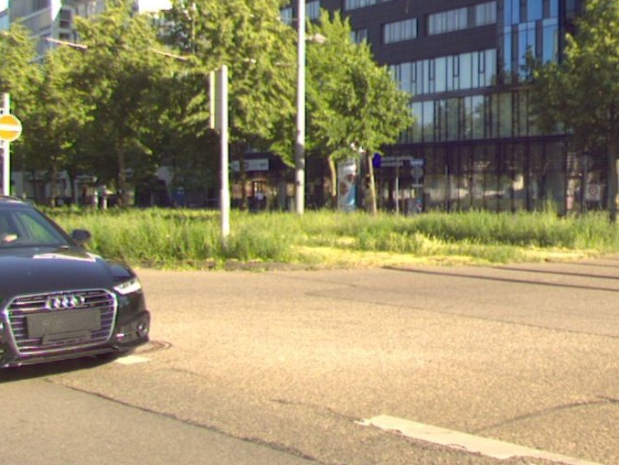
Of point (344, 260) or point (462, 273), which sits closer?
point (462, 273)

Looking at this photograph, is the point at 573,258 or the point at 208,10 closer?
the point at 573,258

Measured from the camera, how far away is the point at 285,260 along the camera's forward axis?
16493 mm

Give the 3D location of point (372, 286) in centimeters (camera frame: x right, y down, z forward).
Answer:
(99, 80, 1407)

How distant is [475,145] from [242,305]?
50282mm

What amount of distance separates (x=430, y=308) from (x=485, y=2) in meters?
51.5

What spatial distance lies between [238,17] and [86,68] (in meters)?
11.4

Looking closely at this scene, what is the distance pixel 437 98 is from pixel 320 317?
5488 centimetres

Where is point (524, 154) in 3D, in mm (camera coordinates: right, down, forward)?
(13649, -4805, 56585)

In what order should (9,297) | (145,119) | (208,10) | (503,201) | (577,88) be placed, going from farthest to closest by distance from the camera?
(503,201)
(145,119)
(208,10)
(577,88)
(9,297)

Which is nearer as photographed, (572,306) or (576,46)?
(572,306)

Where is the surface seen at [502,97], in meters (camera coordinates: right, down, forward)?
(12.57, -8.51, 58.11)

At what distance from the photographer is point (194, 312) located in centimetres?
1192

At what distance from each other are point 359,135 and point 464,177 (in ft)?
114

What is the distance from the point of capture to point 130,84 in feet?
141

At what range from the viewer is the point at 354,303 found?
12283 millimetres

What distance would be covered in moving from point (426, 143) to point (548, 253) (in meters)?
46.7

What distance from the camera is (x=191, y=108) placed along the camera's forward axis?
1388 inches

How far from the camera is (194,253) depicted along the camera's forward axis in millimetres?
17446

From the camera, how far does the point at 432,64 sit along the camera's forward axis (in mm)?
63919

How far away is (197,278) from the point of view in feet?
54.0

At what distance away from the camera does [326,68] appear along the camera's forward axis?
164 ft

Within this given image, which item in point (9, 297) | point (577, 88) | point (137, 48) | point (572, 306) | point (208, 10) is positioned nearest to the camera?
point (9, 297)
